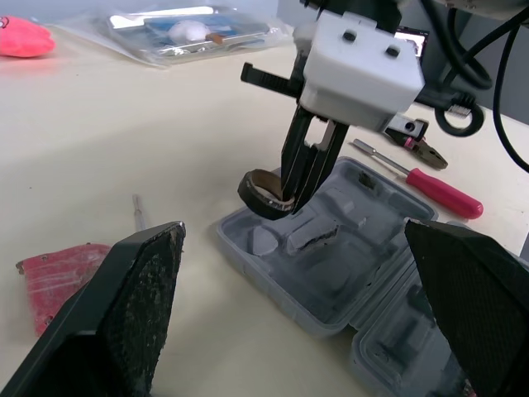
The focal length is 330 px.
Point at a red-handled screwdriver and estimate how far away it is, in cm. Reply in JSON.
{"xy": [467, 207], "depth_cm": 34.6}
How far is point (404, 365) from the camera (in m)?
0.20
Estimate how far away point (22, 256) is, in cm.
20.9
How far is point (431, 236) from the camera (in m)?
0.09
